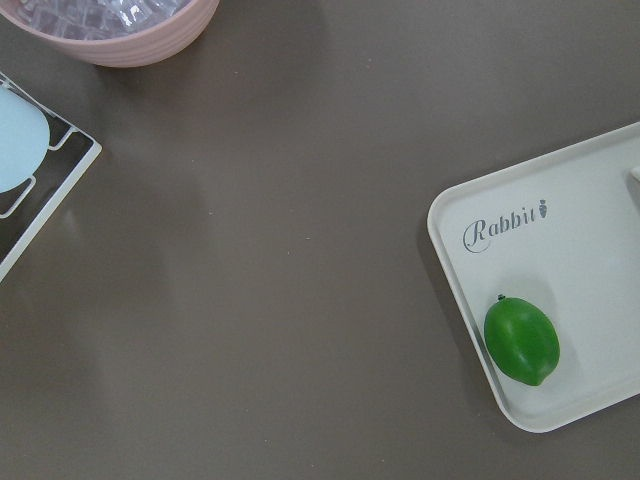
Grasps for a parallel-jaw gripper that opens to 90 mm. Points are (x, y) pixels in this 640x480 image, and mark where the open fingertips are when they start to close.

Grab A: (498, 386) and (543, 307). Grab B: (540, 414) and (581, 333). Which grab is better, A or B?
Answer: A

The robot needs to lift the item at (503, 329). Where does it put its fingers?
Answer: [[510, 393], [512, 284]]

